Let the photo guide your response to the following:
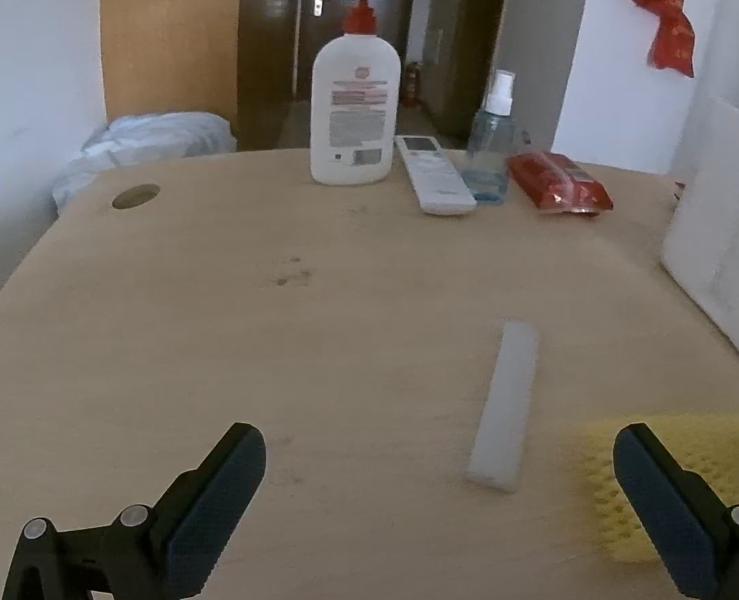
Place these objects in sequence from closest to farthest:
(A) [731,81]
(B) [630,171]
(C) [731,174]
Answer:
(C) [731,174] < (B) [630,171] < (A) [731,81]

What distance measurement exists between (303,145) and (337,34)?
156.3 centimetres

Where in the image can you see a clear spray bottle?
(493, 139)

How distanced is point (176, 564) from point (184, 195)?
382mm

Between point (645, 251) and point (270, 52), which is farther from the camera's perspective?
point (270, 52)

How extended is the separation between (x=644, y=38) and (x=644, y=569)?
188.9 centimetres

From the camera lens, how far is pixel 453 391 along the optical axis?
20.8cm

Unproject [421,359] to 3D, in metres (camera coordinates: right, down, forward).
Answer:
(0.028, 0.033, 0.224)

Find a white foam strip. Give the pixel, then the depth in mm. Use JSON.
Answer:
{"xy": [505, 405], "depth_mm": 195}

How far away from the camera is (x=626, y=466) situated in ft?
0.283

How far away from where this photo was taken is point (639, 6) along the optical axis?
1.079 meters

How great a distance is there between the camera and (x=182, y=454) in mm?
174

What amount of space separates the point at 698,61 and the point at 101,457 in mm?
2243

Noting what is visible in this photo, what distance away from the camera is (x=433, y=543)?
14.5 centimetres

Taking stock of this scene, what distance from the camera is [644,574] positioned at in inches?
4.75

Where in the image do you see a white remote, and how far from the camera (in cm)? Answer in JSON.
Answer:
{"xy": [434, 171], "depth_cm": 38.5}

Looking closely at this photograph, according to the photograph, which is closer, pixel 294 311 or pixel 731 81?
pixel 294 311

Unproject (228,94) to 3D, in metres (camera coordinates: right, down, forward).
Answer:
(-0.562, -0.770, 1.384)

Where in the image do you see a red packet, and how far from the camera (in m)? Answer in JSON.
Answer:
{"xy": [559, 183], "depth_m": 0.354}

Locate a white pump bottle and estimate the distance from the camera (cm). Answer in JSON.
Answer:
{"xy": [356, 105], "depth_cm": 34.4}

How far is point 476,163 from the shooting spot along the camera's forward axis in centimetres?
36.1

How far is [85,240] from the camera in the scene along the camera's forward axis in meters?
0.319
